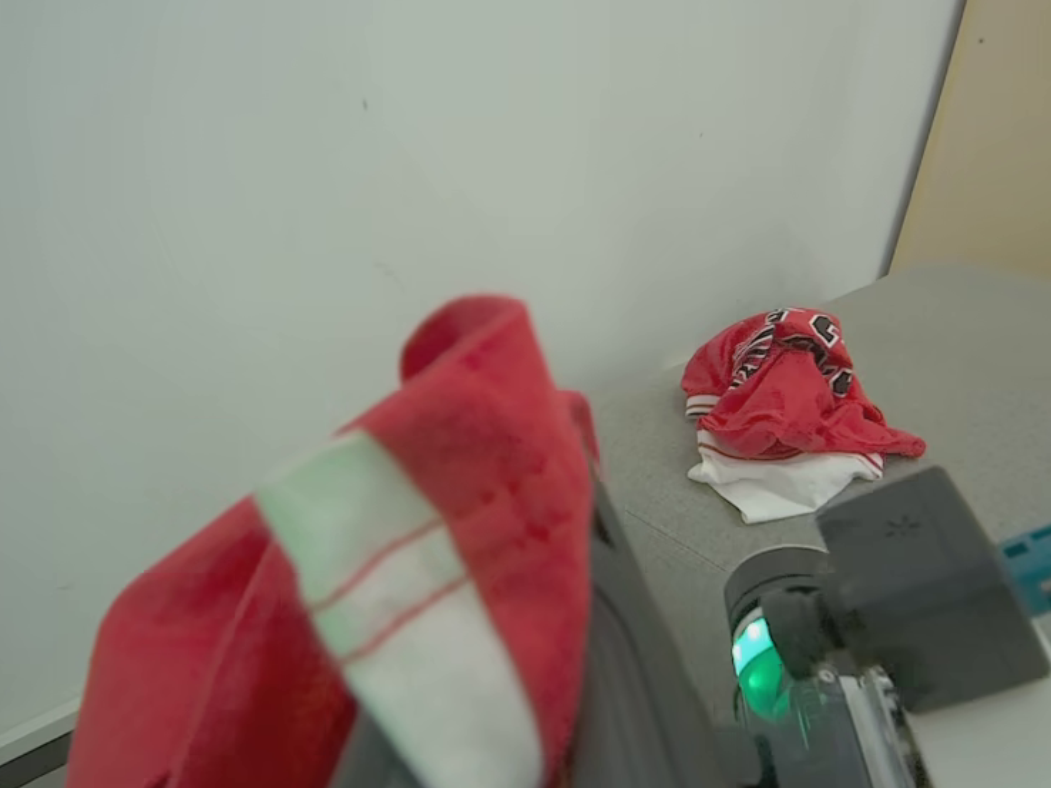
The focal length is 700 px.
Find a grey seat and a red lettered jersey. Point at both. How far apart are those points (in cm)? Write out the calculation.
Grey seat: at (1048, 369), depth ≈ 70.9 cm
Red lettered jersey: at (786, 391), depth ≈ 52.7 cm
Offset across the image ≈ 35.1 cm
Depth offset = 70.9 - 52.7 = 18.2 cm
Distance = √(offset across the image² + depth offset²) = √(35.1² + 18.2²) = 39.5 cm
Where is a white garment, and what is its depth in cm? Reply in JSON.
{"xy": [772, 492], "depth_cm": 54.0}
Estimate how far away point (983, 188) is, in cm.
133.5
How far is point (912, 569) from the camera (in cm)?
13.1
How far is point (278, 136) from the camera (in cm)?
60.6
